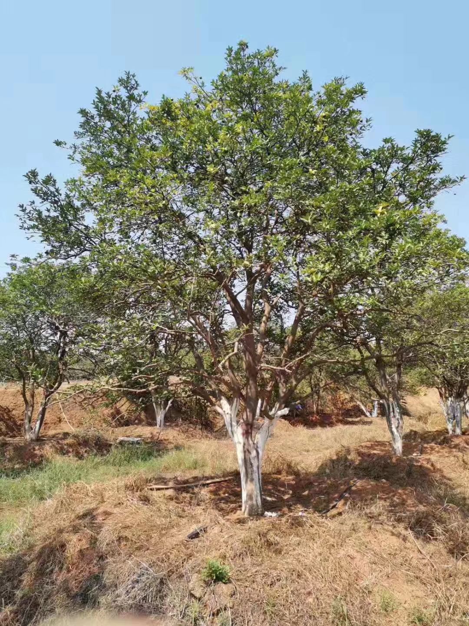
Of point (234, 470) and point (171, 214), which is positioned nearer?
point (171, 214)

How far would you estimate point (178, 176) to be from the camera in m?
7.34

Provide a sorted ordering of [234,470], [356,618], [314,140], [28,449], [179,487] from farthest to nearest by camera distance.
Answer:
[28,449] > [234,470] > [179,487] > [314,140] > [356,618]

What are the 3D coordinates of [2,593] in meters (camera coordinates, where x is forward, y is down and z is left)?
(5.58, 4.12, 3.40)

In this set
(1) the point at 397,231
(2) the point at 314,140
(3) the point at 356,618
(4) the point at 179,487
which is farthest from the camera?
(4) the point at 179,487

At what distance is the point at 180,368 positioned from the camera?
7.96 m

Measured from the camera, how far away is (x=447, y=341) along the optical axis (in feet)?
33.4

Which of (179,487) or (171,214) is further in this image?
(179,487)

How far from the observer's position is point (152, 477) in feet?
38.3

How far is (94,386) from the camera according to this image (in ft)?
23.0

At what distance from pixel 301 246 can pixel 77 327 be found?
5.13 meters

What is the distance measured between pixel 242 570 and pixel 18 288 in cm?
1270

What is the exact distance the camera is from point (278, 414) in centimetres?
837

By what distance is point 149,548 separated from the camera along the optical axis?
645cm

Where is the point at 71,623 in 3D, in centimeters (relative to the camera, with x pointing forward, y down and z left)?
(504, 411, 216)

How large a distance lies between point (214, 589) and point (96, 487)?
486 centimetres

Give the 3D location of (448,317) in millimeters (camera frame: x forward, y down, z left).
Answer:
(15172, 199, -8557)

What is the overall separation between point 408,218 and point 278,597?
244 inches

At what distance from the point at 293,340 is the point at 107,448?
1274cm

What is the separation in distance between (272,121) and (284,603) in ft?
28.0

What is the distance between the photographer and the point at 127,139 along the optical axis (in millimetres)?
7020

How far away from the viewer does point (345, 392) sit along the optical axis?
3234 cm

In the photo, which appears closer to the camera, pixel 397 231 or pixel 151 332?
pixel 397 231
